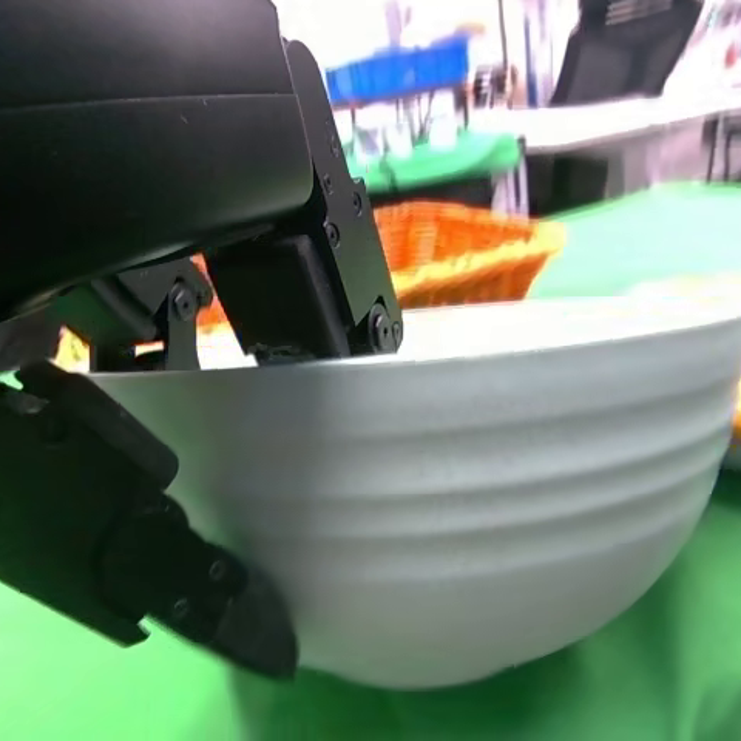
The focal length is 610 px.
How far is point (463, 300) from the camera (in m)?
0.329
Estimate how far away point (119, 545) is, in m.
0.078
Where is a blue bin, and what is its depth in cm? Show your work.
Location: (394, 76)
Edges: (395, 51), (404, 96)
Span in pixels = √((404 − 395)² + (96 − 51)²) = 46 px
Actual span ≈ 7.7 cm
Depth = focal length × actual span / span in pixels = 610 × 7.7 / 46 = 102.1 cm
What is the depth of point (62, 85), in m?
0.053
